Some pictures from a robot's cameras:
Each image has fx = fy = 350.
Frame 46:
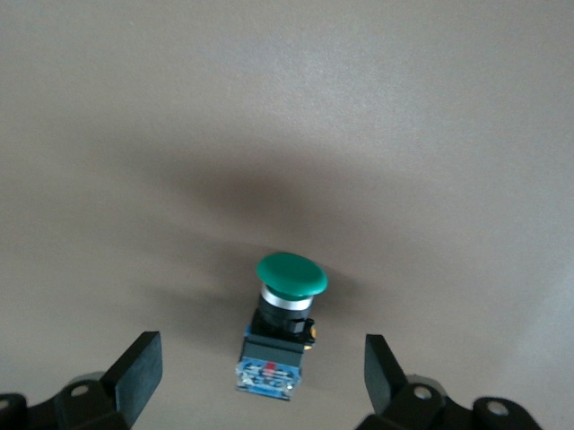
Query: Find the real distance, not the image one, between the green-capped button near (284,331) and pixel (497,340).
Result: About 13.7 cm
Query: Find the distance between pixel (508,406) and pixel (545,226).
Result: About 14.3 cm
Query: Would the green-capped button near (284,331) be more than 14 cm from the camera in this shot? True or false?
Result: True
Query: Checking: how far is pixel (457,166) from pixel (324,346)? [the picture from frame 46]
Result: About 13.6 cm
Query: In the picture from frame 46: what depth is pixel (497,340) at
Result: About 21.6 cm
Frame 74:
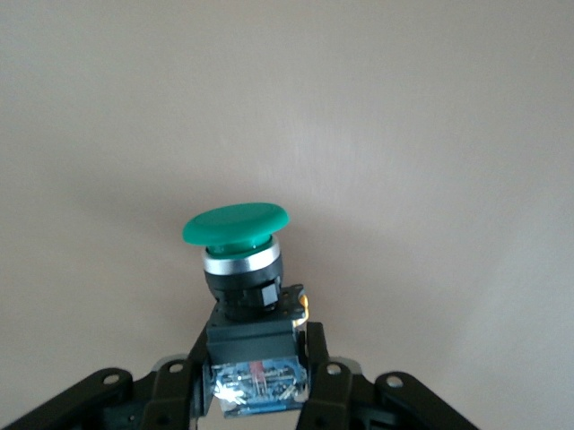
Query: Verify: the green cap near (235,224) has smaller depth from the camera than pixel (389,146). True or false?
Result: True
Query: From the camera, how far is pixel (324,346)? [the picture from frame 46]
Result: About 22.2 cm
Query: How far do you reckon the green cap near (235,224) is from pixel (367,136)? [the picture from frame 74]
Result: About 15.2 cm
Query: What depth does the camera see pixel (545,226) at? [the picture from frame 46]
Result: About 19.8 cm
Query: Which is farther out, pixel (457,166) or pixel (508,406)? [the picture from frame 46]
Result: Pixel (457,166)
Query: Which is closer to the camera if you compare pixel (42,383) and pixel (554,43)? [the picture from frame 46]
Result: Pixel (554,43)
